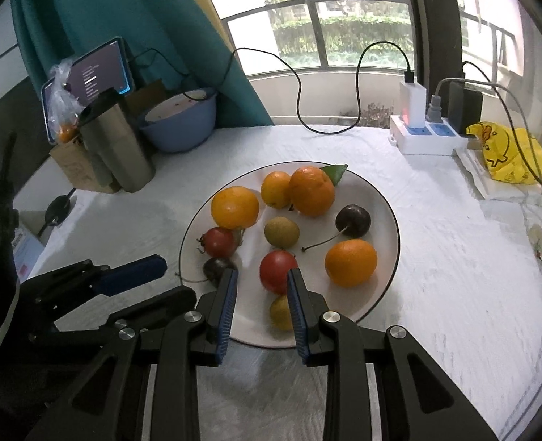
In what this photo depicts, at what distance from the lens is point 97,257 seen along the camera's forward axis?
0.775 feet

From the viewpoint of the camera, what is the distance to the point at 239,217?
190 millimetres

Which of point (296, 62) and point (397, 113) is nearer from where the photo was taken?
point (397, 113)

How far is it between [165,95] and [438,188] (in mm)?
519

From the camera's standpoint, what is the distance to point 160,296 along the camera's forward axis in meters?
0.11

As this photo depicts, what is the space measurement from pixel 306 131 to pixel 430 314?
11.70 inches

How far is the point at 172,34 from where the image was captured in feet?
0.86

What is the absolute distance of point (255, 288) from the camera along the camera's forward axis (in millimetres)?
169

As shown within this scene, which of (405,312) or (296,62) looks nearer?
(405,312)

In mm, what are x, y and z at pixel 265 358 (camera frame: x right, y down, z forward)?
(-3, 97, 135)

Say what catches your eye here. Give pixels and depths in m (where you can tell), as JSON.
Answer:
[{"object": "tablet", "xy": [87, 84]}, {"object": "yellow fruit", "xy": [280, 312], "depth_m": 0.135}, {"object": "yellow bag", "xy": [507, 153]}, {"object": "power strip", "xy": [427, 138], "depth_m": 0.218}, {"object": "blue bowl", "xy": [179, 123], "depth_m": 0.306}, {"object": "red tomato", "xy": [276, 270], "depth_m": 0.147}]

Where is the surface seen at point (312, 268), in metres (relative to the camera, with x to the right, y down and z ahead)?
(0.033, 0.037, 0.170)

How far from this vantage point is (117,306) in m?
0.18

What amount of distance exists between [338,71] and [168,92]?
58.27 inches

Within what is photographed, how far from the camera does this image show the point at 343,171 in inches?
7.84

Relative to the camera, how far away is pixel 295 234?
0.18m

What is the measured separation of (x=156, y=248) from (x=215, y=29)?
31.0cm

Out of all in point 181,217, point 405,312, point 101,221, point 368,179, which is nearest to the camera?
point 405,312
